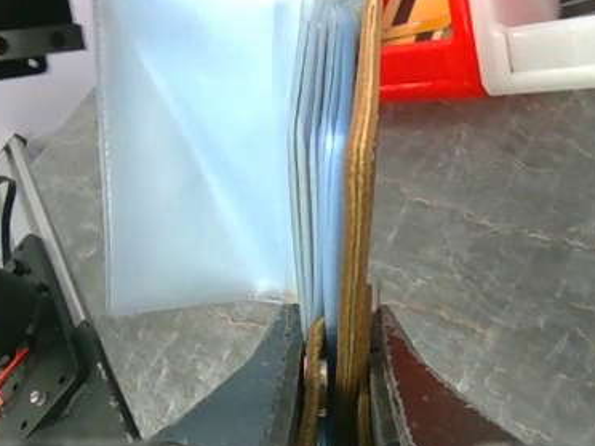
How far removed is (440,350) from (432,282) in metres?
0.04

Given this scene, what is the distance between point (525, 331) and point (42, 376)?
13.37 inches

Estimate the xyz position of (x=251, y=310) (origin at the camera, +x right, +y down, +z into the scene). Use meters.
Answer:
(-0.025, 0.049, 0.390)

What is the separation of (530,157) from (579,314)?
0.276 ft

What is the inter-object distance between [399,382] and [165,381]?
0.33m

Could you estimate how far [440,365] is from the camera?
29.3 centimetres

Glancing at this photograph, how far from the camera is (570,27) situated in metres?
0.28

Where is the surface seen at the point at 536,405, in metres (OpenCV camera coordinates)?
(0.092, 0.070, 0.257)

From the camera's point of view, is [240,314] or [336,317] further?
[240,314]

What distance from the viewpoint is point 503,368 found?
0.27 metres

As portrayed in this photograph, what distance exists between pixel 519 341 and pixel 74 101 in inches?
24.44

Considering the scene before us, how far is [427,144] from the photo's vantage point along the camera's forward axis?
0.36m

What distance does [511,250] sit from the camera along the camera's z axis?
29.8 centimetres

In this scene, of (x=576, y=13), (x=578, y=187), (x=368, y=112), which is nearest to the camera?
(x=368, y=112)

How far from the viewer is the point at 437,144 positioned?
358 mm

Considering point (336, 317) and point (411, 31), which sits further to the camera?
point (411, 31)

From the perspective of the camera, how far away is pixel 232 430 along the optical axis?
0.08 m

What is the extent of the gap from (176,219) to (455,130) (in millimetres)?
218

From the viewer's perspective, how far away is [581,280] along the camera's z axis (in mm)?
269

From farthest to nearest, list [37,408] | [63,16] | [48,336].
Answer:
1. [48,336]
2. [37,408]
3. [63,16]

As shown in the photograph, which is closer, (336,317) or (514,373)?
(336,317)

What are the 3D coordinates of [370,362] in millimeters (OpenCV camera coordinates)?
(12, 22, 110)

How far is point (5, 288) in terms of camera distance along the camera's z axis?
1.634ft
